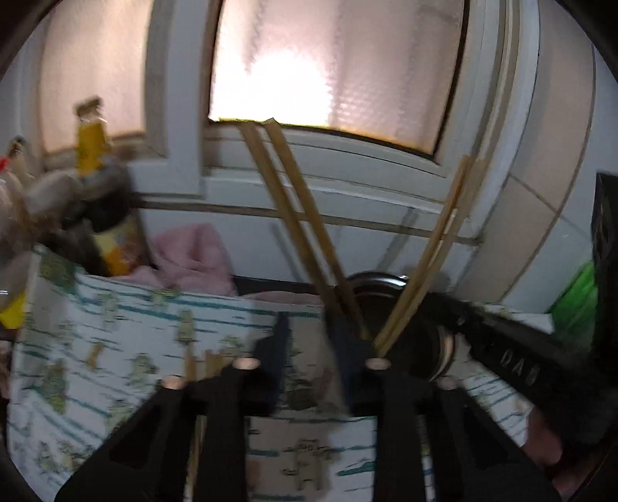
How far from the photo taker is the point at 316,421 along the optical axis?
0.180 m

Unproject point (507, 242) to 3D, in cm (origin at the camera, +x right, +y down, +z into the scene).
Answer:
(25.2, -2.0, 22.1)

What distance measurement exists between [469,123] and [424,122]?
0.217 feet

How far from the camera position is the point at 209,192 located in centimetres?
24.4

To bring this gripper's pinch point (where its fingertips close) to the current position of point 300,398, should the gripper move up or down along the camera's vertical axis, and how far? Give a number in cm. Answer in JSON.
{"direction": "down", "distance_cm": 9.7}

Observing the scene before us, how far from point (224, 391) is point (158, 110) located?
10.46 inches

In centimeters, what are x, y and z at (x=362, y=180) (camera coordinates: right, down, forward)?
(7.2, -10.3, 29.4)

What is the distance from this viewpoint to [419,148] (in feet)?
0.950

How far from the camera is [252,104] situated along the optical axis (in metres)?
0.255

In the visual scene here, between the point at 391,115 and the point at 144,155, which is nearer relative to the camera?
the point at 144,155

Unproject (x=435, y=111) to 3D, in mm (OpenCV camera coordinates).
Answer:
(179, -206, 248)

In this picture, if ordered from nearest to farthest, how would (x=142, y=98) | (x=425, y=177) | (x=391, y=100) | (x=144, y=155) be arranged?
1. (x=142, y=98)
2. (x=144, y=155)
3. (x=391, y=100)
4. (x=425, y=177)

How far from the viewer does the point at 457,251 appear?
0.929ft

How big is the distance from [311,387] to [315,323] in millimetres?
75

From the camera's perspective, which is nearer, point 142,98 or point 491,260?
point 142,98

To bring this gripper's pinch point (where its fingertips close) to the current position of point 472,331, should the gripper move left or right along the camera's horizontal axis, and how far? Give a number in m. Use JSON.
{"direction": "right", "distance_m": 0.101}

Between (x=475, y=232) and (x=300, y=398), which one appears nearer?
(x=300, y=398)

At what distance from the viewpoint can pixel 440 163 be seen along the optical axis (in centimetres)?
28.4

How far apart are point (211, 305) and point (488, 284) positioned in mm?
351

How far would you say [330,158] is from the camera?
0.278 meters

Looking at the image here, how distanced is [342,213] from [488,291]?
0.225 metres

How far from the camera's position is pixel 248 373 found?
74mm

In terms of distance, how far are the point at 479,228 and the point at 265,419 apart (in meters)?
0.349

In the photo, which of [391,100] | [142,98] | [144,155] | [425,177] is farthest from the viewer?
[425,177]

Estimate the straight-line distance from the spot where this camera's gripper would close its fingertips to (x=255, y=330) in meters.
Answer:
0.134

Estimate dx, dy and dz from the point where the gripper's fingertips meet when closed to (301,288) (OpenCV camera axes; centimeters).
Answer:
(-0.8, 0.4, 17.7)

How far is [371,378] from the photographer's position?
2.91 inches
